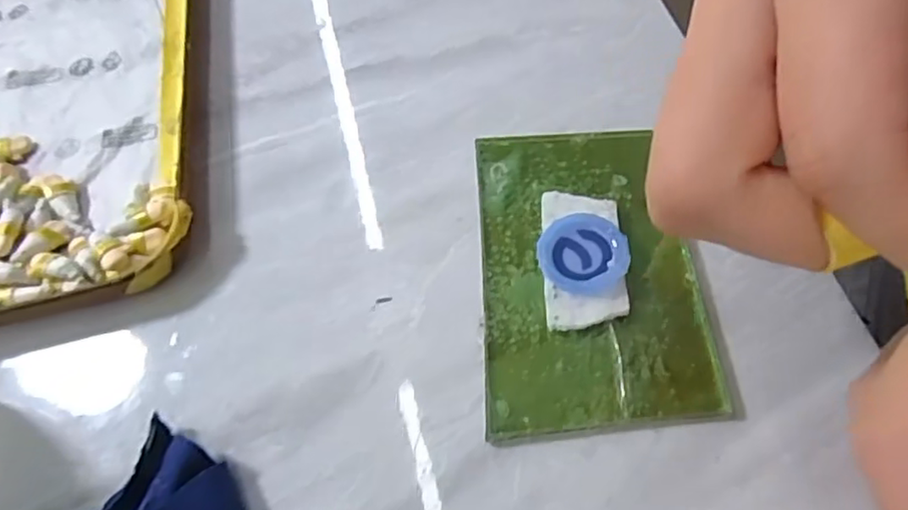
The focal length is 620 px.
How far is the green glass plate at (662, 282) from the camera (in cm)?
19.6
